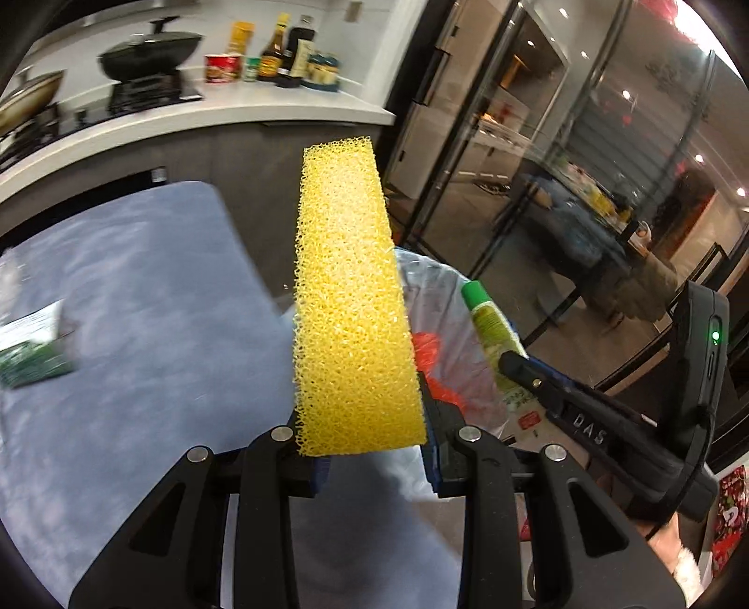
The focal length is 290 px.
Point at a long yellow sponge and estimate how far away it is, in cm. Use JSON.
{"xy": [355, 368], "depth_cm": 6.7}
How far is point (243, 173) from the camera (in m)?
0.617
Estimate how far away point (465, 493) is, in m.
0.061
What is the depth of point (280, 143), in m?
0.618
